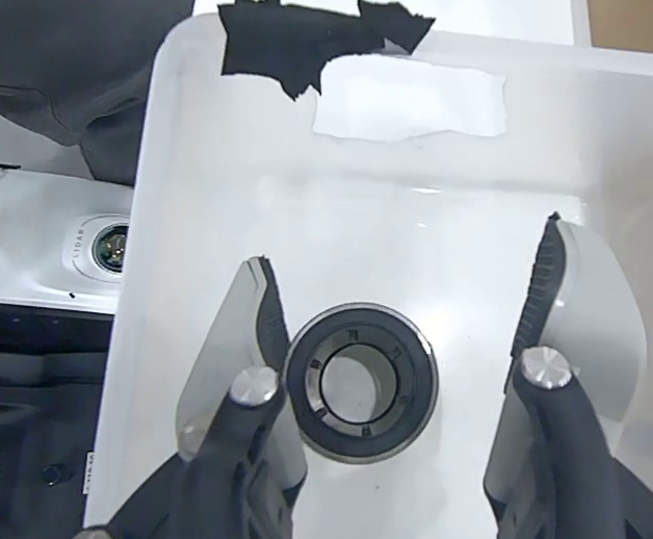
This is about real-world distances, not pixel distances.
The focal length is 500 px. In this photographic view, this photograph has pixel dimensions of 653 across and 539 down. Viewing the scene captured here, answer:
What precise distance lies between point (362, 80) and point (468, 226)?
0.092 m

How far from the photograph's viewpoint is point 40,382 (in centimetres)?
58.7

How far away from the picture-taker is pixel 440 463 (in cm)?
22.0

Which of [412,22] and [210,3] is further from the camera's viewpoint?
[210,3]

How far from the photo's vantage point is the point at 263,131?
0.226 meters

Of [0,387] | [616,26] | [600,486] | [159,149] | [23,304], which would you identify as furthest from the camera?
[0,387]

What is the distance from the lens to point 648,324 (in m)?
0.186

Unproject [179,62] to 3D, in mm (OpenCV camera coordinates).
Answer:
(-47, -65, 165)

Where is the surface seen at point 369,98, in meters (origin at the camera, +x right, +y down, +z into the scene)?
(0.016, -0.070, 0.201)

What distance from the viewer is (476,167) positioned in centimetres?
23.0

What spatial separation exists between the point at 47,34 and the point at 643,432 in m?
0.464

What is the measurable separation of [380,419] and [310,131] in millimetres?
126

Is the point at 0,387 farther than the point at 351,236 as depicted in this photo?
Yes

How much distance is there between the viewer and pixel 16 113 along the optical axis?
46.9 cm

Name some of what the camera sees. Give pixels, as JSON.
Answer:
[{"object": "black-and-steel bearing ring", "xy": [363, 383]}]

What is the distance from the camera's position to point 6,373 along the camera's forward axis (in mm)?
622

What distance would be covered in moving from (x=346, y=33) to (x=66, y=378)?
53.9 centimetres

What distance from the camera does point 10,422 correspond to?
554 mm
